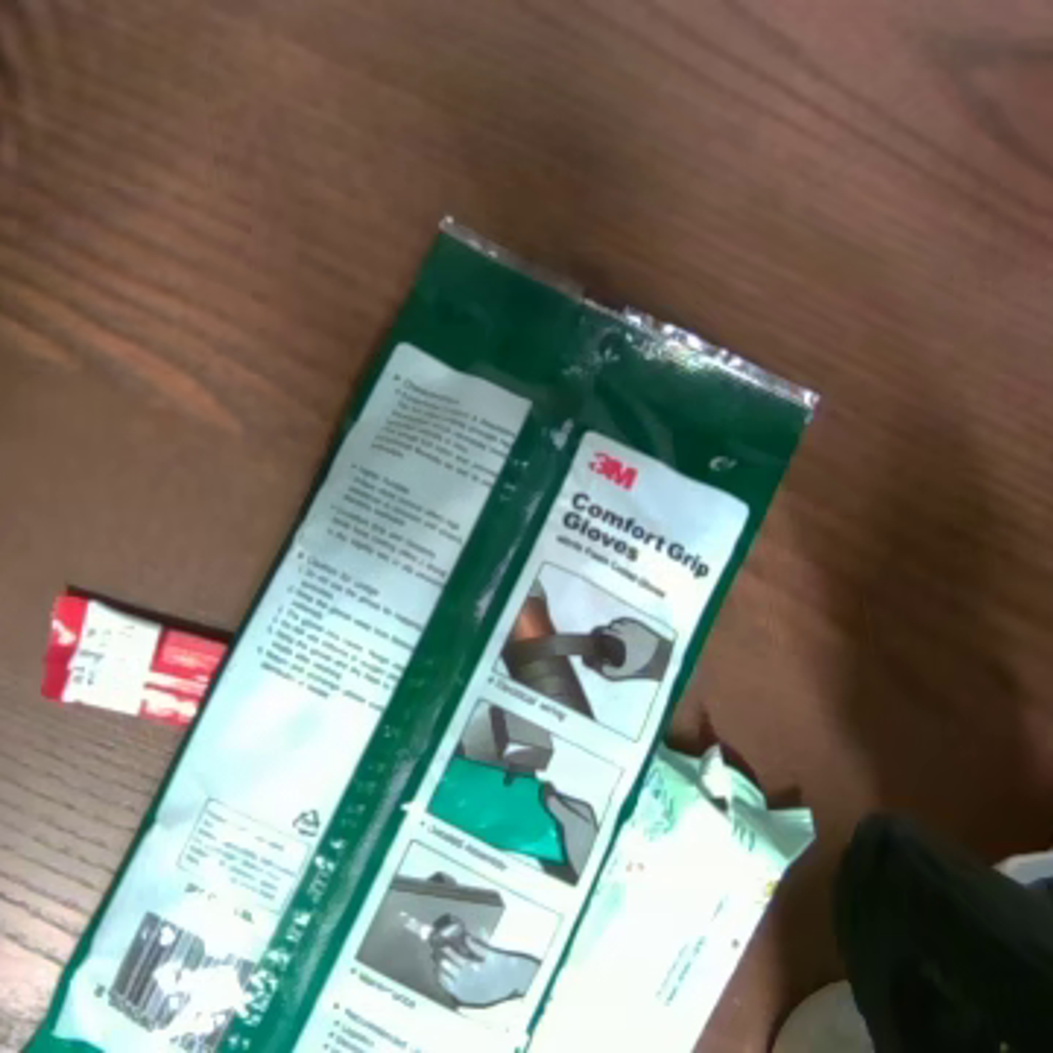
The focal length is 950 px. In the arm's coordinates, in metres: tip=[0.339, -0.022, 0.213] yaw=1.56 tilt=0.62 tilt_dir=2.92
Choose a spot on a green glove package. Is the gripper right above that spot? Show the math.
Green glove package: pixel (343, 911)
Going straight down, the gripper lands at: (298, 735)
Gap right in the image ≈ 0.015 m
Gap up in the image ≈ -0.052 m
Image right, in the arm's axes = (cos(yaw), sin(yaw)) = (cos(1.56), sin(1.56)) = (0.011, 1.000)
Image up, in the arm's axes = (-sin(yaw), cos(yaw)) = (-1.000, 0.011)
Move = gap right × image right + gap up × image up = 0.015 × (0.011, 1.000) + (-0.052) × (-1.000, 0.011) = (0.052, 0.014) m
Goal = tip + move = (0.339, -0.022) + (0.052, 0.014) = (0.391, -0.008) m
Length of the move = √(0.052² + 0.014²) = 0.054 m
Lined up (within 0.02 m)? 0.054 ≥ 0.02, so no
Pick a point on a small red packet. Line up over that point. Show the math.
Small red packet: pixel (136, 662)
Going straight down, the gripper lands at: (298, 735)
Gap right in the image ≈ -0.051 m
Gap up in the image ≈ 0.021 m
Image right, in the arm's axes = (cos(yaw), sin(yaw)) = (cos(1.56), sin(1.56)) = (0.011, 1.000)
Image up, in the arm's axes = (-sin(yaw), cos(yaw)) = (-1.000, 0.011)
Move = gap right × image right + gap up × image up = -0.051 × (0.011, 1.000) + 0.021 × (-1.000, 0.011) = (-0.022, -0.051) m
Goal = tip + move = (0.339, -0.022) + (-0.022, -0.051) = (0.317, -0.073) m
Length of the move = √((-0.022)² + (-0.051)²) = 0.056 m
Already lined up (within 0.02 m)? 0.056 ≥ 0.02, so no
